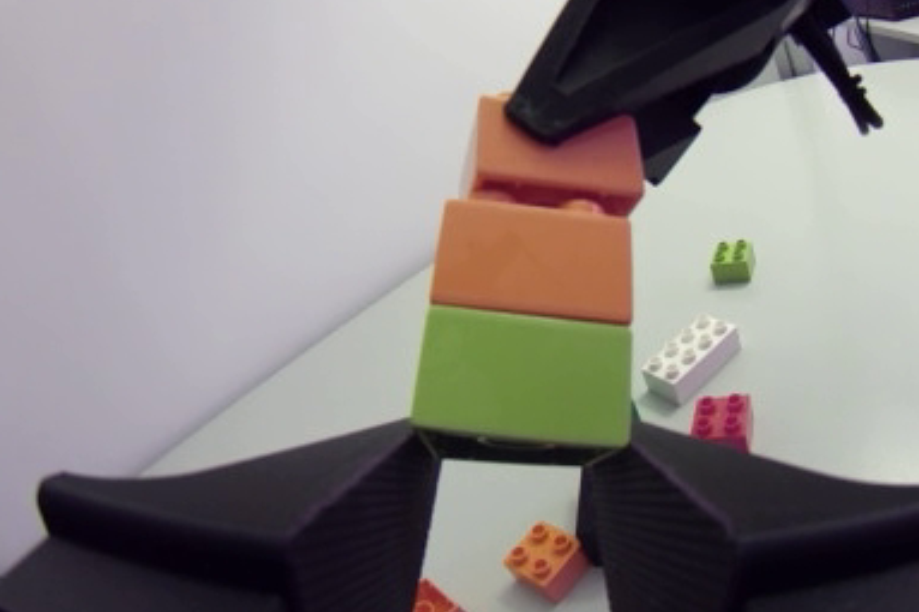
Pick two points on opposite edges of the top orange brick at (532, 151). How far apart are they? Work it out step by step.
Physical size: about 3.1 cm
Edges: (474, 143), (640, 167)
Apparent size = sqrt((640 - 474)^2 + (167 - 143)^2) = 168 px
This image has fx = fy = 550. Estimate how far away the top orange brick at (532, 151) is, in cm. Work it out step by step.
Depth = focal length * physical size / apparent size = 550 * 3.1 / 168 = 10.1 cm
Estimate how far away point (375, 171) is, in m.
0.698
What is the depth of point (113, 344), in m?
0.532
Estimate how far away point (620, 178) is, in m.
0.097
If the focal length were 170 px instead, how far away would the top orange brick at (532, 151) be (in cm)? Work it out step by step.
Depth = focal length * physical size / apparent size = 170 * 3.1 / 168 = 3.1 cm
